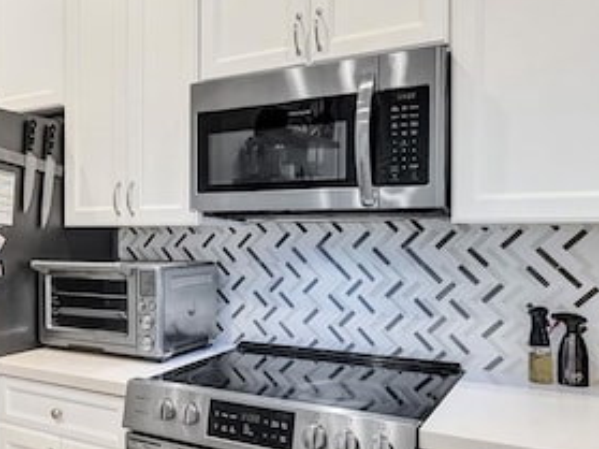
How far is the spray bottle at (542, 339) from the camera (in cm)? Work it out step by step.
Edge pixels: (537, 305), (542, 384)
Real size ≈ 22.1 cm
Apparent size = √((542 − 537)² + (384 − 305)²) = 79 px
Focal length ≈ 620 px
Distance = focal length × real size ÷ apparent size = 620 × 22.1 ÷ 79 = 173.4 cm
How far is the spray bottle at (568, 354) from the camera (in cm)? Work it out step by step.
Edge pixels: (568, 312), (574, 387)
Real size ≈ 20.5 cm
Apparent size = √((574 − 568)² + (387 − 312)²) = 75 px
Distance = focal length × real size ÷ apparent size = 620 × 20.5 ÷ 75 = 169.5 cm
